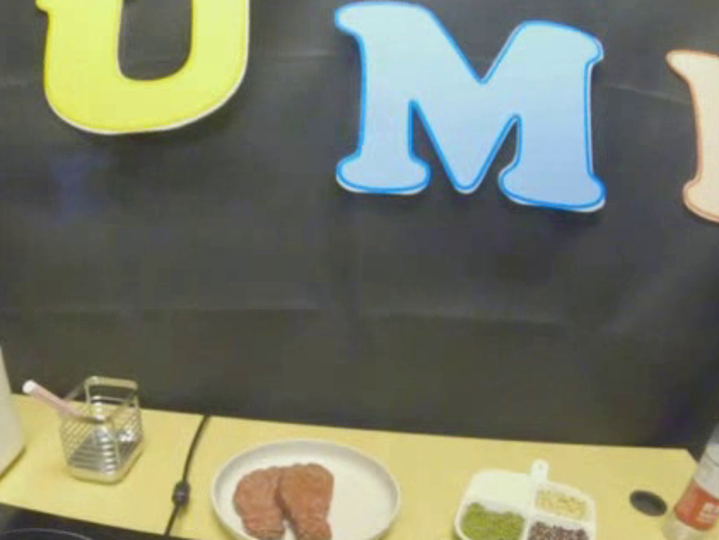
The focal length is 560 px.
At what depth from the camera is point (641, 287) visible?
785 millimetres

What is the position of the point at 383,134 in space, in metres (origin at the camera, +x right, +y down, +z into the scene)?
(0.039, -0.215, 0.741)

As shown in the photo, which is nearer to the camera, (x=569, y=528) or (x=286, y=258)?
(x=569, y=528)

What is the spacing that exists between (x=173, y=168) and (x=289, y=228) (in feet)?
0.632

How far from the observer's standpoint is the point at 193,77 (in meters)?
0.709

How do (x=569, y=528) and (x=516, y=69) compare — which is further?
(x=516, y=69)

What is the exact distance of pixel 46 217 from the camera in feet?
2.435

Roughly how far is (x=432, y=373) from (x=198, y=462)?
0.374m

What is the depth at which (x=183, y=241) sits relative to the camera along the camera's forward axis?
760 mm

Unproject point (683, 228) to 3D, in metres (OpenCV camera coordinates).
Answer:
(0.522, -0.108, 0.767)

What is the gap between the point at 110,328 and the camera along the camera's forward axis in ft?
2.559

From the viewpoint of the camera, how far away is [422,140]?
74.3cm

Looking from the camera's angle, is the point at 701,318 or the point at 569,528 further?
the point at 701,318

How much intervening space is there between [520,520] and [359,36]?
73.9 centimetres

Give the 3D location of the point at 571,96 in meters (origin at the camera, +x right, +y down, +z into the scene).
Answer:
(0.319, -0.303, 0.732)

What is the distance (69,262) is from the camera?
0.757 meters

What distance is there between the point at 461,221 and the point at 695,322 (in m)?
0.451

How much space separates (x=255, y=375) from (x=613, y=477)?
58.6cm

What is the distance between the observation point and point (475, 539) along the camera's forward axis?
53.3cm

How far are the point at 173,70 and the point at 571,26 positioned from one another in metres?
0.587

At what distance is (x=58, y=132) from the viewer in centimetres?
71.9
